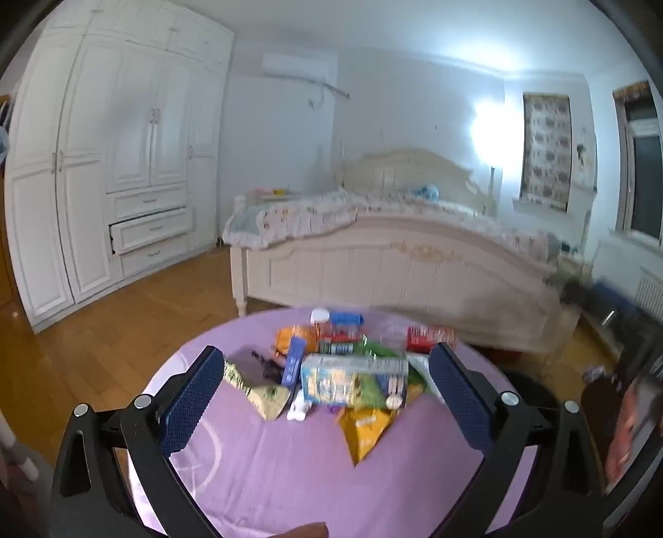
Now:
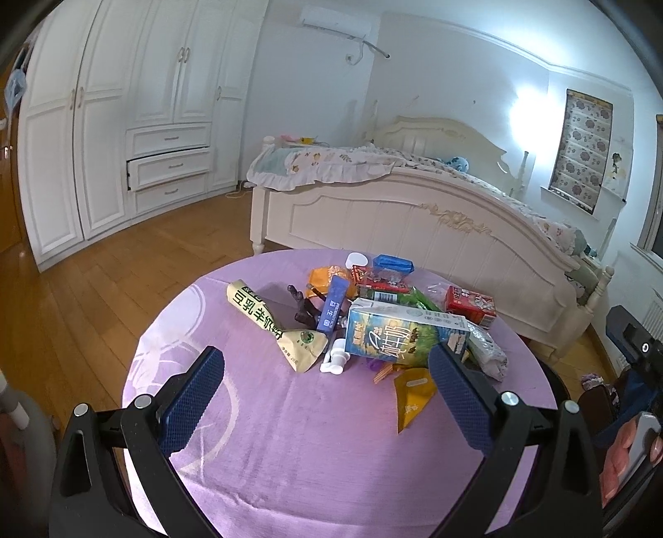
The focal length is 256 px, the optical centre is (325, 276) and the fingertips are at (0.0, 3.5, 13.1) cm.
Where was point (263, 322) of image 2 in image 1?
[235, 381]
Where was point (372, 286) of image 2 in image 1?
[331, 339]
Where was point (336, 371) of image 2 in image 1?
[300, 417]
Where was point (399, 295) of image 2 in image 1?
[355, 345]
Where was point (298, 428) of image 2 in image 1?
[271, 465]
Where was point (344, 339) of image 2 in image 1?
[302, 390]
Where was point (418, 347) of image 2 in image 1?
[363, 392]
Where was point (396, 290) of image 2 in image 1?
[353, 340]
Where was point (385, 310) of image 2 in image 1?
[332, 363]
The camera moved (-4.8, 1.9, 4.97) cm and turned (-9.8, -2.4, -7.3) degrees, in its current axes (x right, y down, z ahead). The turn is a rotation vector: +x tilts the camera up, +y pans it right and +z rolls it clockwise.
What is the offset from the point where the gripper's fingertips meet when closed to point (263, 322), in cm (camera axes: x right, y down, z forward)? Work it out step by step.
Match in image 1: (235, 381)
Lens distortion: too large to triangulate
Estimated depth ≈ 26.5 cm
Right of the camera ≈ -6.6 cm
Down from the camera ≈ 4.9 cm
Offset = (right, down, depth) - fingertips = (-6.6, 4.9, 26.5) - (0.0, 3.5, 13.1) = (-6.6, 1.4, 13.4) cm
Between the fingers? no
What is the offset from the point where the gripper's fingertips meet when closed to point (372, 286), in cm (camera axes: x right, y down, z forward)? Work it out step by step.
Match in image 1: (331, 339)
Lens distortion: small
Without the rotation = (331, 339) rotated by (9.8, 2.4, 7.3) degrees = (336, 295)
Disparity in x = 336 - 372 = -36 px
Pixels from centre = 336 - 325 = 11 px
Depth = (focal length * move right - pixels from centre * move ahead) / disparity = (256 * (-4.8) - 11 * 4.97) / (-36) = (-1228.8 - 54.67) / (-36) = -1283.47 / (-36) = 35.7 cm
Right of the camera = (x - centre x) * depth / focal length = (372 - 325) * 35.7 / 256 = 6.6 cm
Down from the camera = (y - centre y) * depth / focal length = (286 - 276) * 35.7 / 256 = 1.4 cm
Offset = (right, down, depth) - fingertips = (6.6, 1.4, 35.7) - (0.0, 3.5, 13.1) = (6.6, -2.1, 22.6) cm
Between the fingers? no
